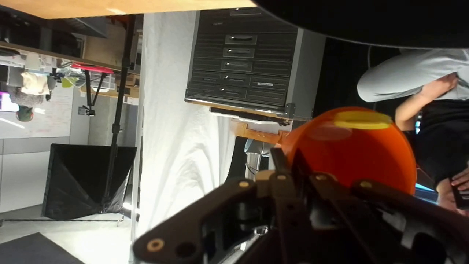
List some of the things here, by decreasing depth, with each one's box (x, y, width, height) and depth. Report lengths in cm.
whiteboard: [0, 82, 74, 57], 492.3 cm
white curtain: [137, 11, 98, 224], 238.6 cm
black drawer cabinet: [185, 8, 140, 112], 150.6 cm
black softbox light: [42, 144, 95, 76], 126.6 cm

